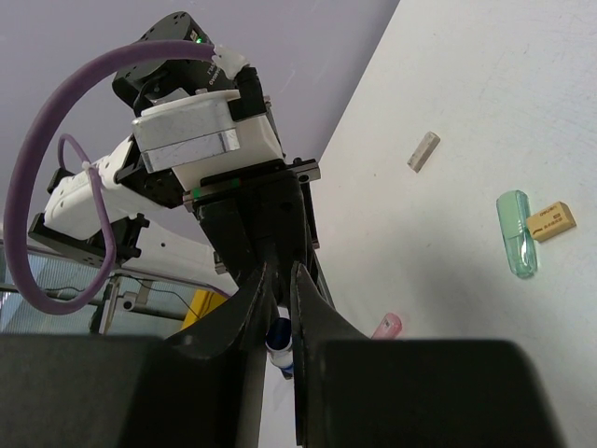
Question: what is distance of the point at (17, 87) to the camera
Give it in millimetres. Reply in plain English.
Answer: The picture puts the point at (17, 87) at a depth of 693mm.

Question: Camera distance of the point at (228, 102) in millimetres? Reply in plain English.
Answer: In this image, the depth of the point at (228, 102) is roughly 157mm.

Question: Camera distance of the point at (261, 287) in millimetres? Reply in plain English.
Answer: The distance between the lens and the point at (261, 287) is 112mm.

Question: between the point at (257, 346) and the point at (162, 217) which is further from camera
Reply in plain English.
Answer: In this photo, of the point at (257, 346) and the point at (162, 217), the more distant one is the point at (162, 217).

